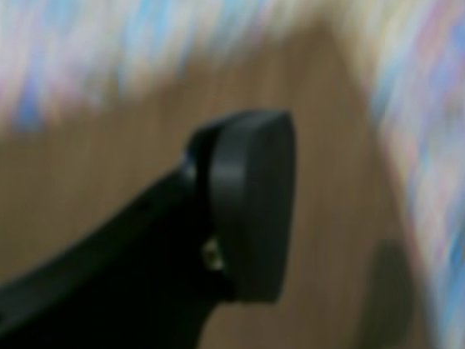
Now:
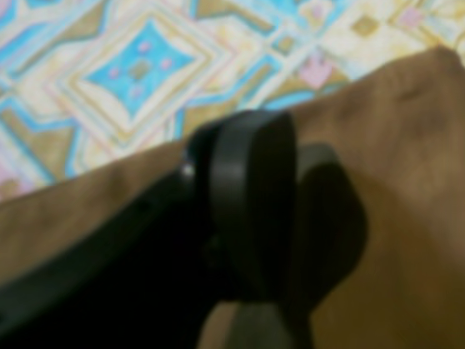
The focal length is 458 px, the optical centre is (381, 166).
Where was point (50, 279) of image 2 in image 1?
on the gripper
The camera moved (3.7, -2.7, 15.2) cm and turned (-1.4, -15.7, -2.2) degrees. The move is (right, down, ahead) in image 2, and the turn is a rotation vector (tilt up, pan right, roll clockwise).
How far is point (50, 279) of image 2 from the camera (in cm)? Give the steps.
Same point in image 1: it moves with the camera, so can't triangulate
Depth by eye ≈ 6.0 cm
